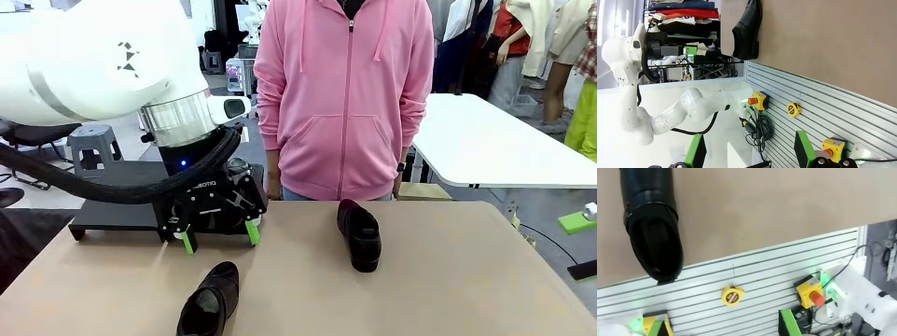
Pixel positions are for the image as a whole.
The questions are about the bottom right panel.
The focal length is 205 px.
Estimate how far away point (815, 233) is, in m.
0.42
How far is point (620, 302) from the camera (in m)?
0.55
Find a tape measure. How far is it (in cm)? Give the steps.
Location: (732, 295)
Endpoints: (721, 294), (742, 297)
Apparent size = sqrt((742 - 721)**2 + (297 - 294)**2) = 21 px
Physical size ~ 6.3 cm
Depth = focal length * physical size / apparent size = 205 * 6.3 / 21 = 61.5 cm
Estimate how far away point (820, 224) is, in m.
0.41
